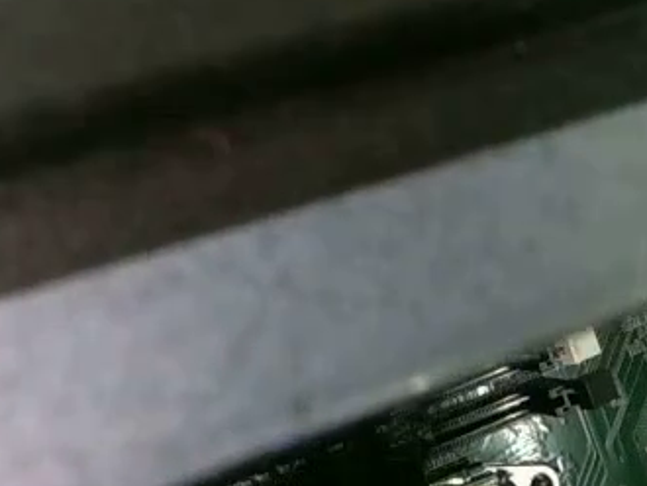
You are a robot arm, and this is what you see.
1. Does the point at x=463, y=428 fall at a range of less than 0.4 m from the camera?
yes
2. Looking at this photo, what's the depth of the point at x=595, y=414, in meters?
0.183
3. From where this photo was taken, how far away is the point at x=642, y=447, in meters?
0.186
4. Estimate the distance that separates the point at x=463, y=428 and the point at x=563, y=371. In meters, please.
0.025
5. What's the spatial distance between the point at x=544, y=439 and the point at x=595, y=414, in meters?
0.013
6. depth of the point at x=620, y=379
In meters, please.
0.188
